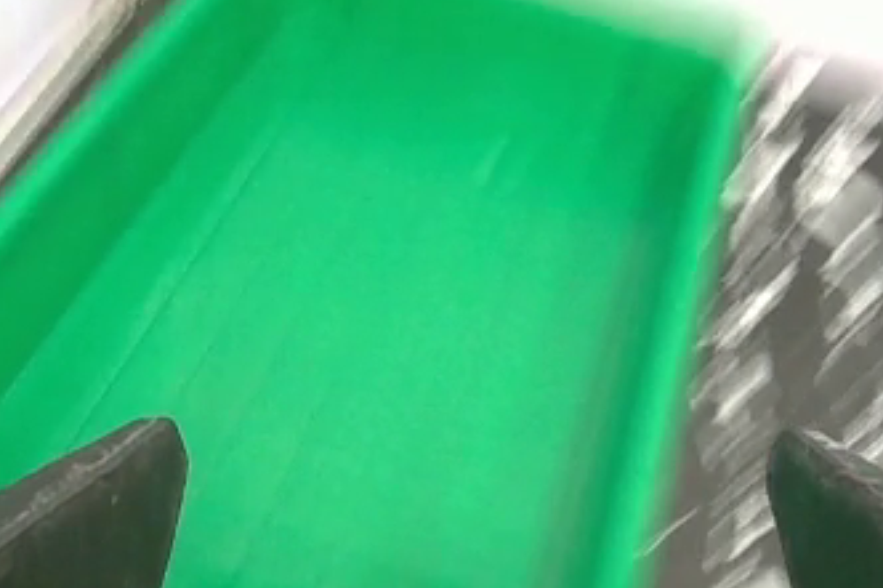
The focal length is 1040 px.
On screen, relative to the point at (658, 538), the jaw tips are higher.
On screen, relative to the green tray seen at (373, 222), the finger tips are lower.
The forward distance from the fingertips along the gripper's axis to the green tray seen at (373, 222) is 25.7 cm.
